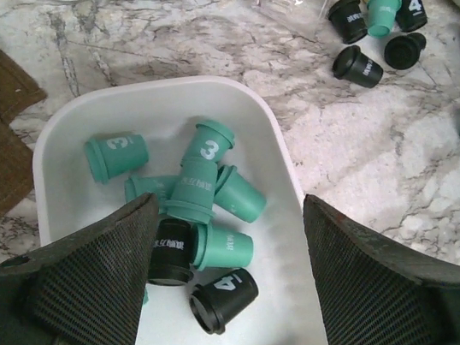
Please estimate the fingertips' distance from the teal-green cup-shaped coffee capsule near (112, 157).
About 12.7cm.

